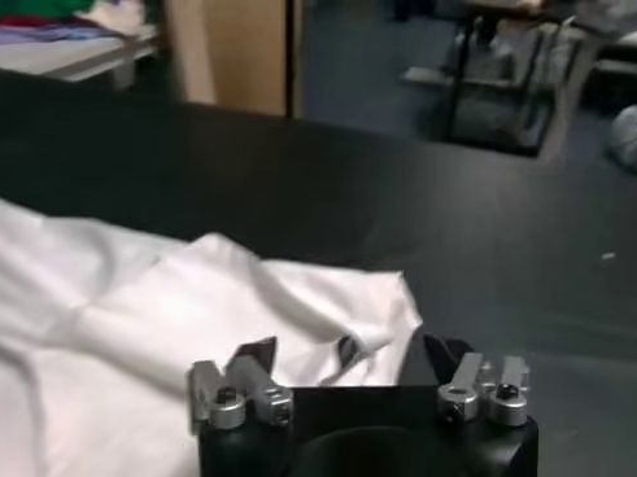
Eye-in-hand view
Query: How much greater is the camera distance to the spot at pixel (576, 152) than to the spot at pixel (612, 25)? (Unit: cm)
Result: About 119.6 cm
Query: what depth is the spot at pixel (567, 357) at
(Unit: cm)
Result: About 30.6 cm
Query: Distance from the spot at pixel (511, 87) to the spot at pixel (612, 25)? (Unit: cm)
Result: About 219.4 cm
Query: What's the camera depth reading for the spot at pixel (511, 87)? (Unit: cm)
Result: About 329.2 cm
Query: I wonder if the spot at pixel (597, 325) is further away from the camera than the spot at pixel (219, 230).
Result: No
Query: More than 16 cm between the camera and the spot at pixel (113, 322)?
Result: Yes
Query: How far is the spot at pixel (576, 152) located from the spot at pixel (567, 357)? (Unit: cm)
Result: About 259.7 cm
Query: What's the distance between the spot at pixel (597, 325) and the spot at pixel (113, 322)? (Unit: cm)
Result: About 36.4 cm
